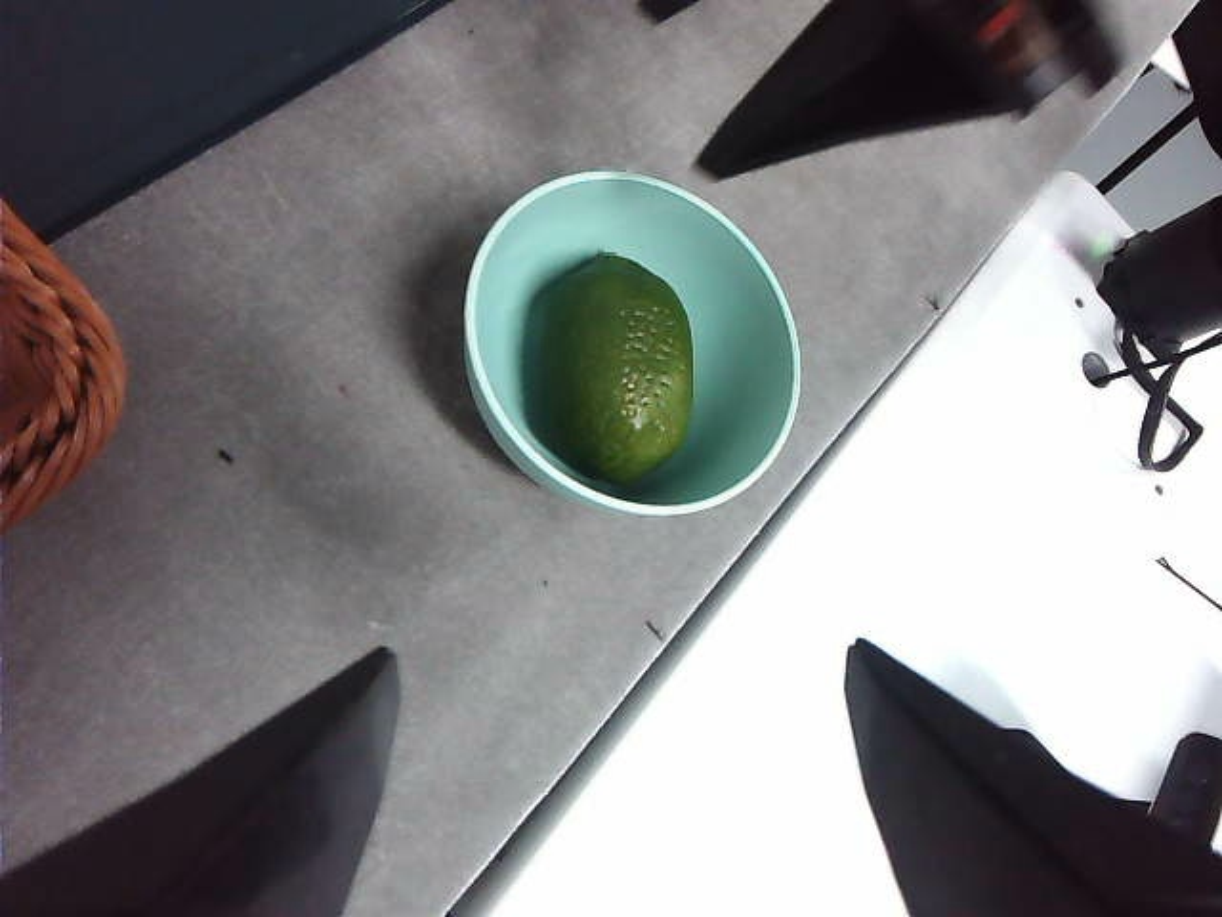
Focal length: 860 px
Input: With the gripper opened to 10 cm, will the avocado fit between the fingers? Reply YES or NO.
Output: YES.
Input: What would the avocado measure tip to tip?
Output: 8.1 cm.
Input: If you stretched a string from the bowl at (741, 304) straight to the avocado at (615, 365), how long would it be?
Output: 6.8 cm.
